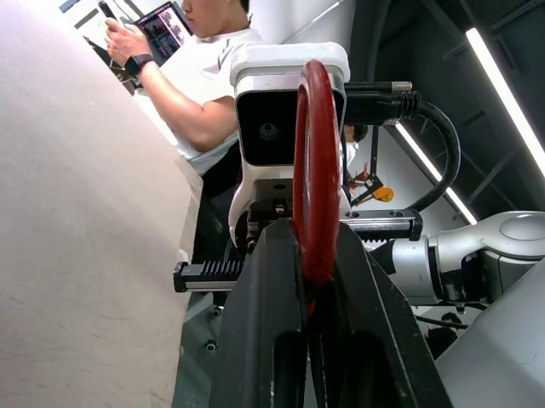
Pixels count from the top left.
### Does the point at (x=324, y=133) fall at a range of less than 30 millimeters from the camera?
No.

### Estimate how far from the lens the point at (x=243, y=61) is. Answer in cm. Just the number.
14.2

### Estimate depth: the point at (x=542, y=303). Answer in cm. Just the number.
20.5

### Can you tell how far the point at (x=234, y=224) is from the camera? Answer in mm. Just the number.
213

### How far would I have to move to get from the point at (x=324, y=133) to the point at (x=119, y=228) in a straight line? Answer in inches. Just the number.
11.2

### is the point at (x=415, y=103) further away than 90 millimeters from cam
Yes.

